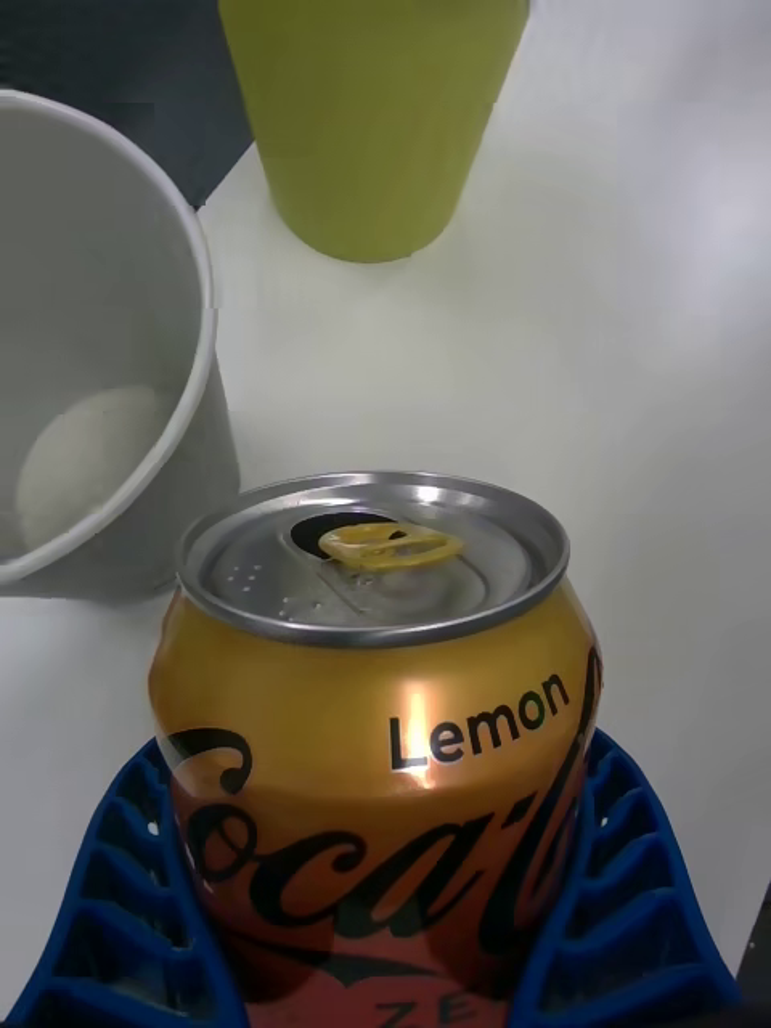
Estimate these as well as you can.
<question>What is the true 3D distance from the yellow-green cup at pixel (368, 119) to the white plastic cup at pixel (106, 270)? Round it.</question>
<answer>17 cm</answer>
